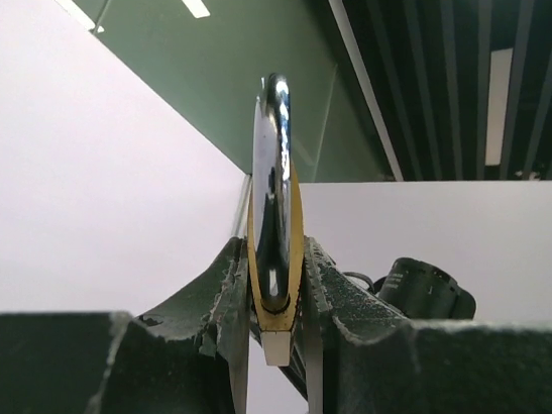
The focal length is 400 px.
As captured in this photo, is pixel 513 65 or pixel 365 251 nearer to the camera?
pixel 365 251

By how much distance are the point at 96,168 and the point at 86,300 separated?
0.201m

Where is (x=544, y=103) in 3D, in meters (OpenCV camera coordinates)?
(1.433, -0.552, 2.071)

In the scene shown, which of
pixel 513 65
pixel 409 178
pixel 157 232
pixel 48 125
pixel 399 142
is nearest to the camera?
pixel 48 125

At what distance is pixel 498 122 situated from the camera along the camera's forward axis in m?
2.316

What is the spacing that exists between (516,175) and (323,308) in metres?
3.289

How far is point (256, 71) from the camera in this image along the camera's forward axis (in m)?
1.278

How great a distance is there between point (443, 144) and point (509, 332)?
285.1 centimetres

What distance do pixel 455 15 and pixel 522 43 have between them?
0.349m

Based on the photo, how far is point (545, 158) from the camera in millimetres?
2592

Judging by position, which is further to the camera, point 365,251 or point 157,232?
point 365,251

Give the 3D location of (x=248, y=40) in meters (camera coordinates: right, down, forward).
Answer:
(-0.085, -0.520, 1.226)

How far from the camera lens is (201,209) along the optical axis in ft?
2.806

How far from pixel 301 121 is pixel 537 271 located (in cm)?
103.6

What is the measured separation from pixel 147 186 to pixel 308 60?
3.713 feet

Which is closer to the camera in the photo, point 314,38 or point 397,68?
point 314,38

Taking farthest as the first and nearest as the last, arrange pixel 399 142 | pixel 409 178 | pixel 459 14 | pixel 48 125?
pixel 409 178, pixel 399 142, pixel 459 14, pixel 48 125

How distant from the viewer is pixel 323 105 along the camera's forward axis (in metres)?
1.762

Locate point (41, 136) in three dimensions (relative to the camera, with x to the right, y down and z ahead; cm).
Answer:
(-31.1, -9.3, 52.1)

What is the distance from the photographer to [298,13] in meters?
1.528

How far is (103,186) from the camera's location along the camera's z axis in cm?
61.7

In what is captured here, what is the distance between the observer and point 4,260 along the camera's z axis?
19.24 inches

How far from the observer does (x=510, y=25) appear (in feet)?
5.406
